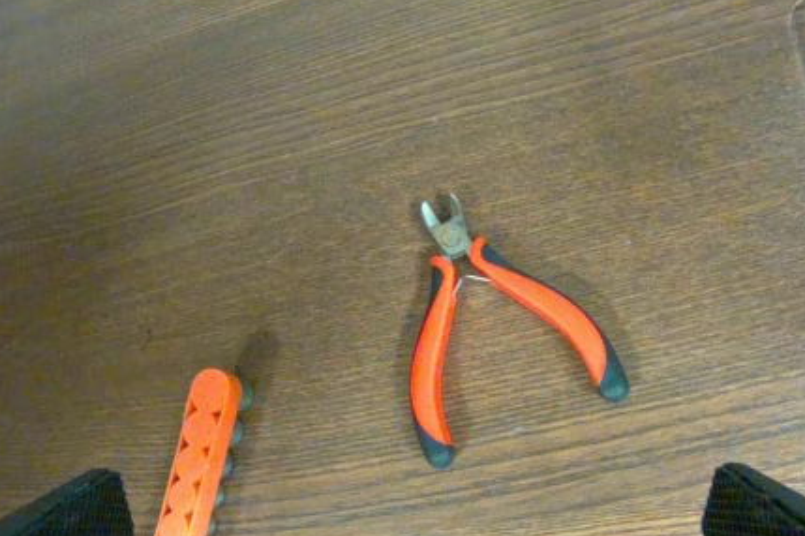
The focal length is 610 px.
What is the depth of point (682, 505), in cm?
20.9
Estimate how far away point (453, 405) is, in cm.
24.3
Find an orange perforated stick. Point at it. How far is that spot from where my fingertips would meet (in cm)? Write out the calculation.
Where the fingertips would meet: pixel (415, 500), depth ≈ 9.5 cm
Orange perforated stick: pixel (222, 394), depth ≈ 25.2 cm
Forward = object depth - fingertip depth = 25.2 - 9.5 = 15.7 cm
Right of the fingertips ≈ -8.2 cm
Down from the fingertips ≈ 1.2 cm
Straight-line distance = √(forward² + right² + down²) = √(15.7² + (-8.2)² + 1.2²) = 17.8 cm
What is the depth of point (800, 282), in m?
0.216
